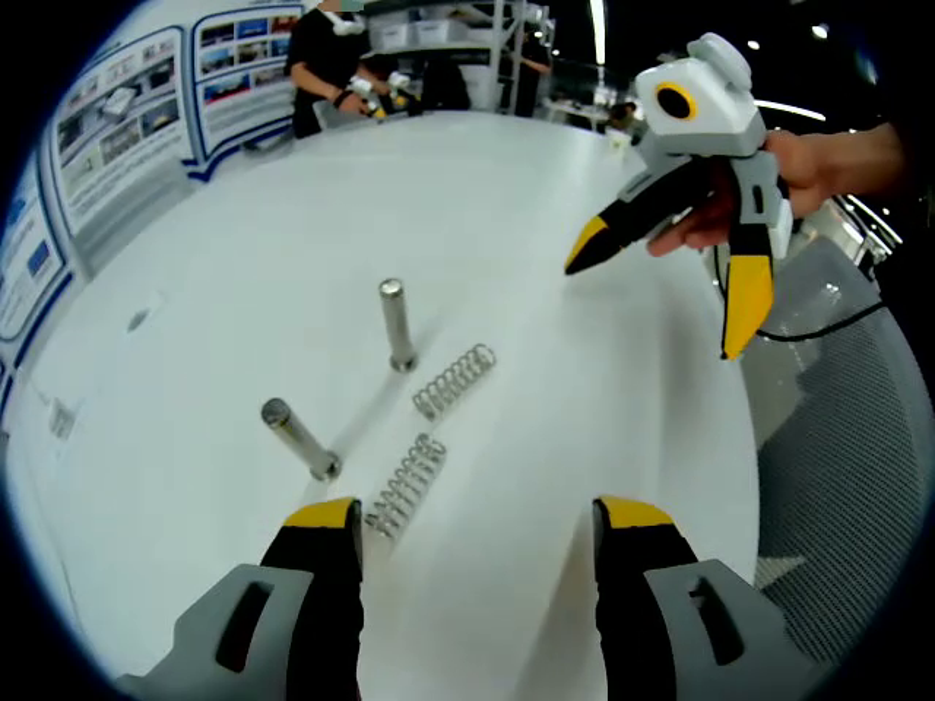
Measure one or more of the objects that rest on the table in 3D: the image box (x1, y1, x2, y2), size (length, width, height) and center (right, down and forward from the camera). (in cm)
metal pin: [262, 397, 340, 480], [1.3, 1.1, 5.7], [-6.8, 4.1, 11.3] cm
metal pin: [380, 279, 416, 372], [1.2, 1.1, 5.7], [-3.6, -1.0, 15.9] cm

